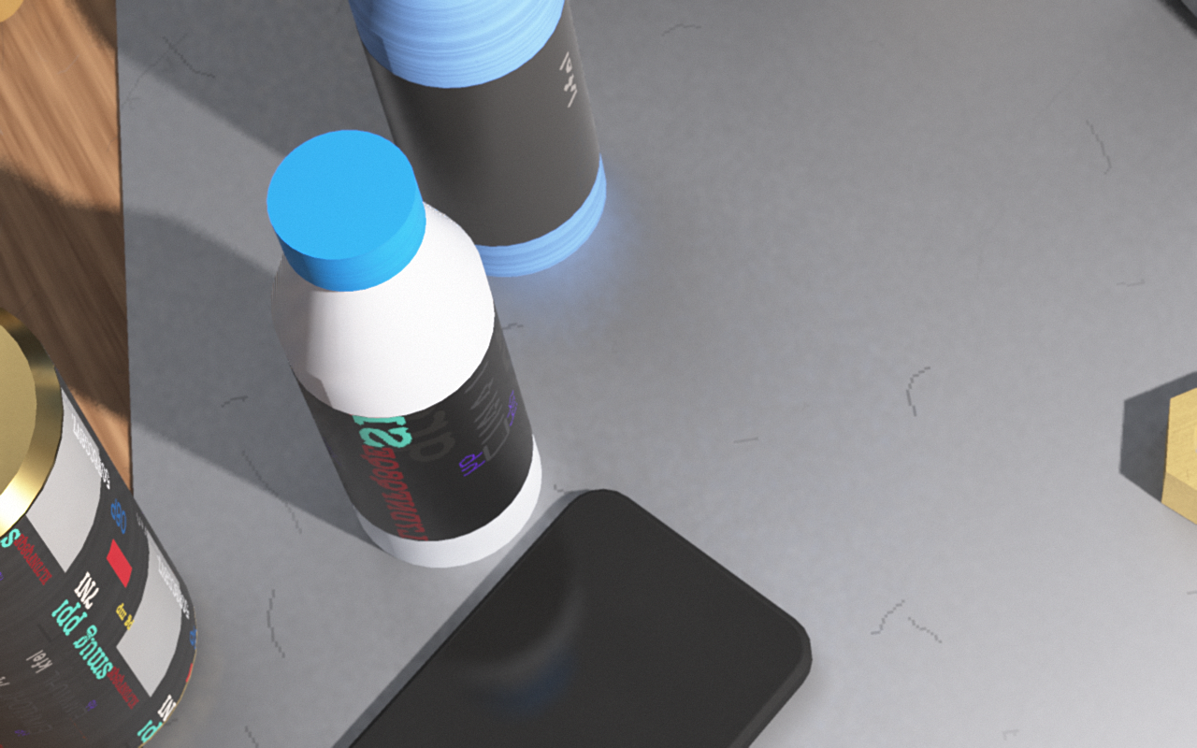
the point at (70,150) depth (from camera): 744 mm
viewer distance to the bottle seen at (399,353): 589 mm
the point at (415,496) depth from viewpoint: 640 mm
depth of the point at (626,279): 705 mm
the point at (263,405) depth: 700 mm
the point at (430,335) z-depth: 590 mm
depth of the point at (488,135): 653 mm
